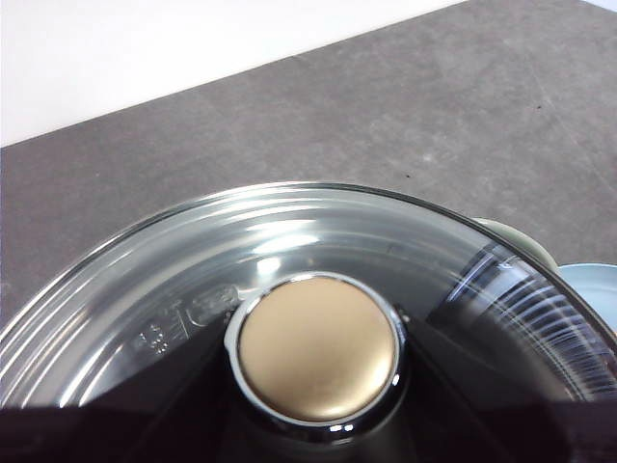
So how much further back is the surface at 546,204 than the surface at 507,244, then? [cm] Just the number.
25.6
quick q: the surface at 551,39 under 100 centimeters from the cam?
Yes
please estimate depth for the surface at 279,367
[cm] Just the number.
9.4
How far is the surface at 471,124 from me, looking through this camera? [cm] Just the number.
51.3
